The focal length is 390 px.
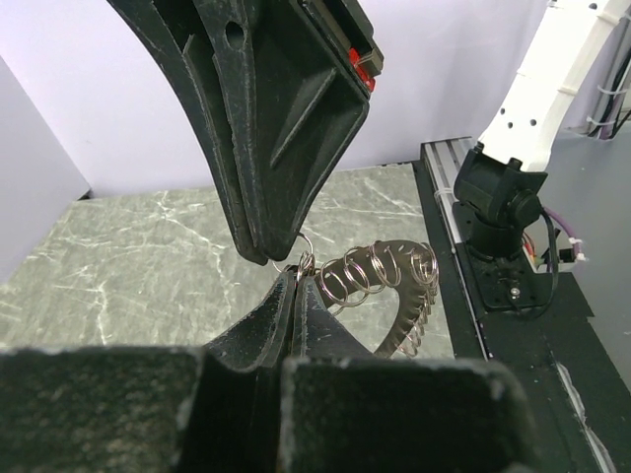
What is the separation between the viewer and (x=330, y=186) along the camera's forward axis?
69.4cm

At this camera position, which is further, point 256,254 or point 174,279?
point 174,279

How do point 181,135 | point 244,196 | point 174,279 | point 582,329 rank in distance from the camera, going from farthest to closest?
point 181,135, point 174,279, point 582,329, point 244,196

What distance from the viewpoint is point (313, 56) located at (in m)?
0.15

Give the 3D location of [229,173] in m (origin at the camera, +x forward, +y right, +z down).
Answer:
(0.148, -0.033, -0.025)

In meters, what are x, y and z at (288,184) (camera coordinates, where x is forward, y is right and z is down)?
(0.151, -0.010, -0.021)

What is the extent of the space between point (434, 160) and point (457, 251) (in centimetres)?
23.8

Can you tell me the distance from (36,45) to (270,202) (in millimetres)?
742

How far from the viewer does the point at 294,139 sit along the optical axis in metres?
0.15

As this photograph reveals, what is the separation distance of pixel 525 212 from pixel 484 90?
344 mm

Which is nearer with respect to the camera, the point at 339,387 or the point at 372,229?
the point at 339,387

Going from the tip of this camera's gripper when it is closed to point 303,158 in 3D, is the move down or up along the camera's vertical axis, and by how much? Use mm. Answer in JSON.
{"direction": "up", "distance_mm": 50}

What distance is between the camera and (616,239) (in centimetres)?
49.8

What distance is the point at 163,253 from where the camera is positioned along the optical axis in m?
0.64

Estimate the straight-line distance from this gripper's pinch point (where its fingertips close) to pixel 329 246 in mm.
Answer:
435

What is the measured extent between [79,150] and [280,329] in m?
0.86

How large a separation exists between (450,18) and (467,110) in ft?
0.54

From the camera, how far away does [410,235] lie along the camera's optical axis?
57.3 cm

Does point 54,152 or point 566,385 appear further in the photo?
point 54,152

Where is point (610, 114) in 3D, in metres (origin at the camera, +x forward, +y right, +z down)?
(0.639, 0.496, -0.208)

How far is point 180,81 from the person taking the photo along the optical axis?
0.482 ft

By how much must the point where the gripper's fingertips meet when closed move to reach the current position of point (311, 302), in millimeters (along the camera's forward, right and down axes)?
(-36, 5, 1)

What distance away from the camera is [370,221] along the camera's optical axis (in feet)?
2.00

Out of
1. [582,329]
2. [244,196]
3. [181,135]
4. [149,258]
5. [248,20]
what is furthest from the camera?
[181,135]

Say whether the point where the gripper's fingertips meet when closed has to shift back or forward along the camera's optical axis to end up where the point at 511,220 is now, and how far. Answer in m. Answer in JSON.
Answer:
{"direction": "forward", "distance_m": 0.278}

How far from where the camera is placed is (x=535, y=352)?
0.41 m

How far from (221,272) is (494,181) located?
15.36 inches
